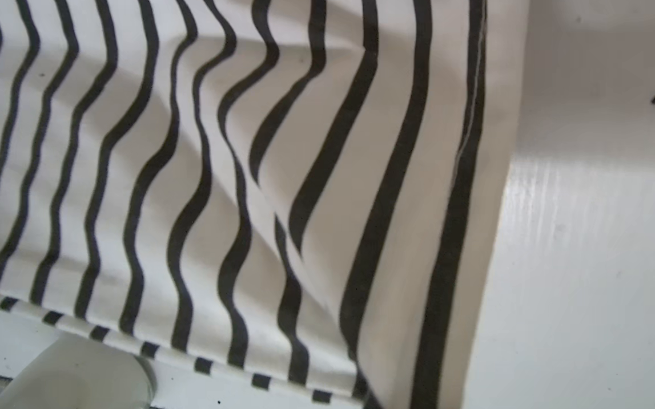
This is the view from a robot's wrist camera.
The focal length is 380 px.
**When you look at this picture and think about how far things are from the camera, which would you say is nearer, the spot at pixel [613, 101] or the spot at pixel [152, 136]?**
The spot at pixel [613, 101]

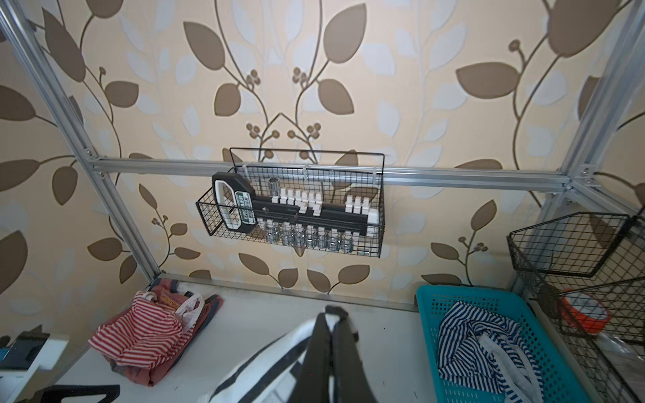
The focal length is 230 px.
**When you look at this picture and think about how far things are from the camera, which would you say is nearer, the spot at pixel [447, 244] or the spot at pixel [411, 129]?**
The spot at pixel [411, 129]

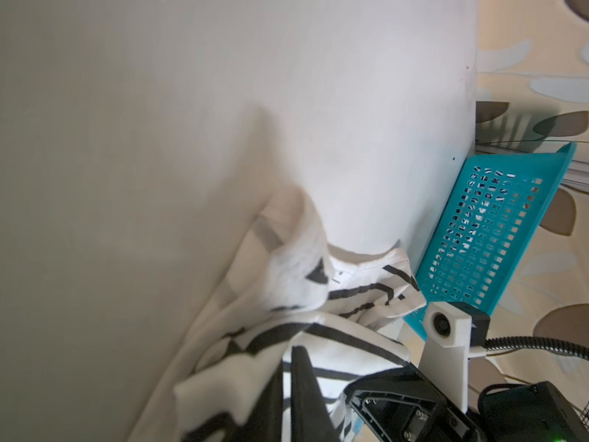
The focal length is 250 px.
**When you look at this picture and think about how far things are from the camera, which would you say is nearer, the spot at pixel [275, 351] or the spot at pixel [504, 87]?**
The spot at pixel [275, 351]

